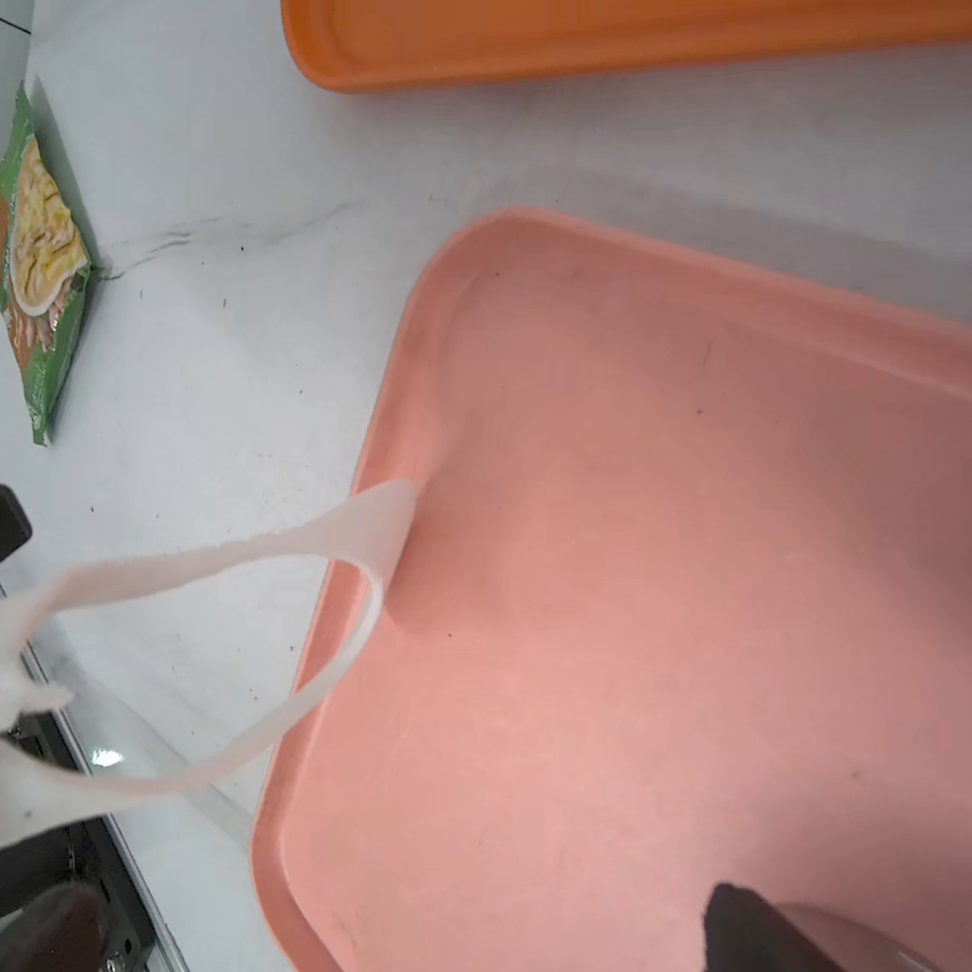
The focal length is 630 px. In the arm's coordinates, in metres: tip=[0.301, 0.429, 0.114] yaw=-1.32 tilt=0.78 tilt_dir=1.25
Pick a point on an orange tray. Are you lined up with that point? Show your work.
Orange tray: pixel (854, 619)
Going straight down, the gripper lands at: (637, 752)
Gap right in the image ~ 0.045 m
Gap up in the image ~ 0.038 m
Image right, in the arm's axes = (cos(yaw), sin(yaw)) = (cos(-1.32), sin(-1.32)) = (0.248, -0.969)
Image up, in the arm's axes = (-sin(yaw), cos(yaw)) = (0.969, 0.248)
Move = gap right * image right + gap up * image up = 0.045 * (0.248, -0.969) + 0.038 * (0.969, 0.248) = (0.048, -0.034) m
Target = tip + move = (0.301, 0.429) + (0.048, -0.034) = (0.349, 0.395) m
Length of the move = sqrt(0.048**2 + (-0.034)**2) = 0.059 m
Lined up (within 0.02 m)? 0.059 >= 0.02, so no
